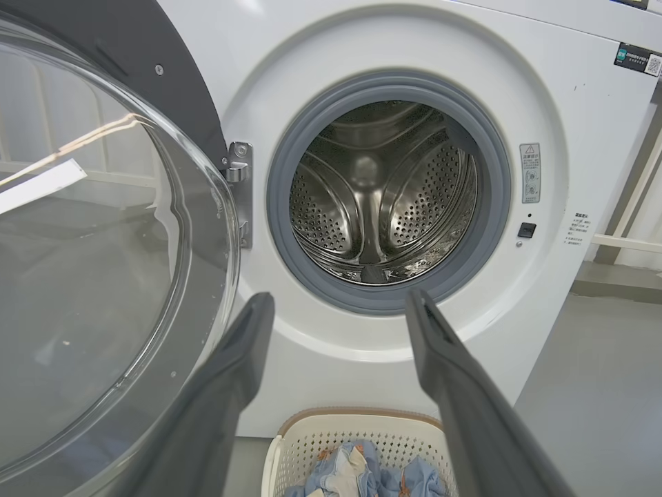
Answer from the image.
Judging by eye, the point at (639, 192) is 114.9 centimeters from the camera.
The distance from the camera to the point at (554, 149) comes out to 40.0 centimeters.
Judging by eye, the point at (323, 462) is 51.6 centimeters from the camera.
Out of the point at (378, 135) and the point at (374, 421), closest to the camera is the point at (374, 421).
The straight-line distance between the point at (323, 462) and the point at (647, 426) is 74.7 centimeters.
